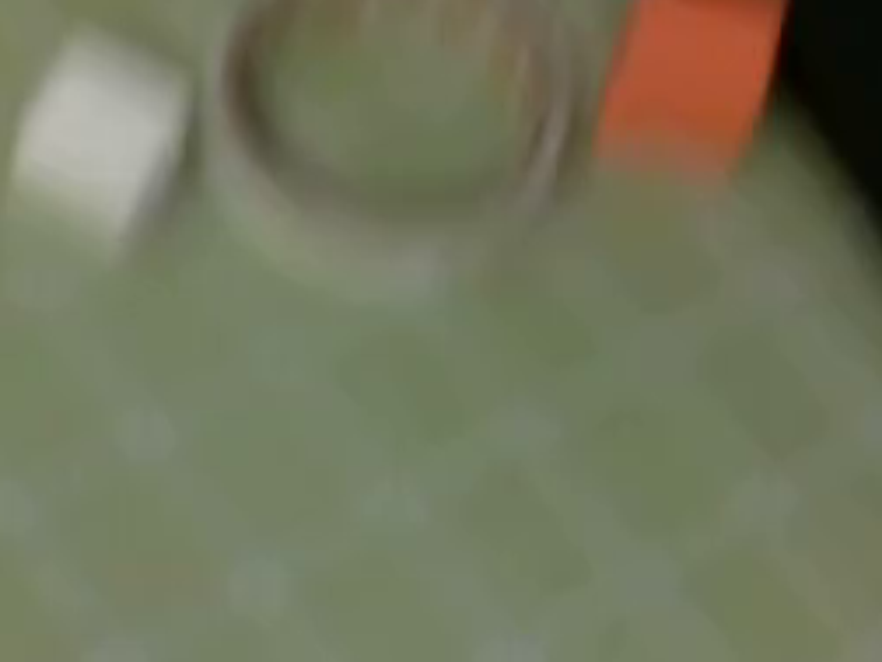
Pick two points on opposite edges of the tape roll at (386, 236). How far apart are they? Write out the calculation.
Real size ≈ 9.4 cm
Edges: (211, 119), (575, 119)
Size in pixels = 575 − 211 = 364 px
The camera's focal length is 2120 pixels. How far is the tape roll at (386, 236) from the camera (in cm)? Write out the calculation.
Distance = focal length × real size ÷ size in pixels = 2120 × 9.4 ÷ 364 = 54.7 cm
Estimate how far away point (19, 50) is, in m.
0.544
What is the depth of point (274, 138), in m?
0.539
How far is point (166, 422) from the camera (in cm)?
51.7
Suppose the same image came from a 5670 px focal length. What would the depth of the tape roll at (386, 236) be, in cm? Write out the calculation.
Distance = focal length × real size ÷ size in pixels = 5670 × 9.4 ÷ 364 = 146.4 cm
